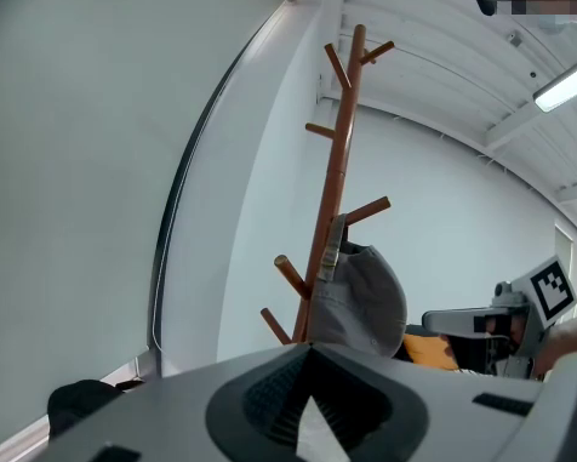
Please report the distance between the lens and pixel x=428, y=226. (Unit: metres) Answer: That's 1.375 m.
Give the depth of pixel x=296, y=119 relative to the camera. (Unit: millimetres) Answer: 964 mm from the camera.
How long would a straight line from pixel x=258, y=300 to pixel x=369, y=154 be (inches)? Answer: I get 58.8 in.
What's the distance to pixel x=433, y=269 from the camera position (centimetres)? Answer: About 131.7 cm.
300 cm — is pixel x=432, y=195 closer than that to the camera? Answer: yep
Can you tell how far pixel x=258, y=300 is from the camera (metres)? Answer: Roughly 0.911 m from the viewpoint.
